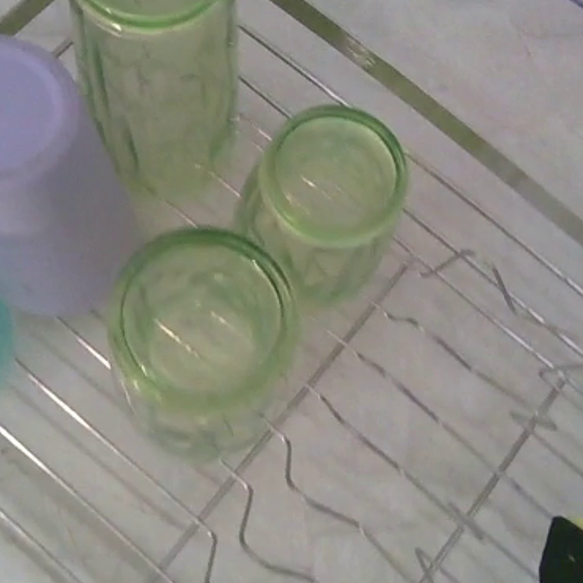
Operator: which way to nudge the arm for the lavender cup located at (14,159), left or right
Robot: I'm going with left.
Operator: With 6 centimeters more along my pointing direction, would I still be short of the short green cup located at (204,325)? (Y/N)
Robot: Y.
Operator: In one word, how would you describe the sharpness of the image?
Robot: Soft
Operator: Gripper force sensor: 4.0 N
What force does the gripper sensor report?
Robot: The gripper sensor reports a force of 4.0 N.
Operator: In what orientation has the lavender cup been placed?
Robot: Upside down
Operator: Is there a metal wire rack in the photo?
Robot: Yes, a metal wire rack is visible.
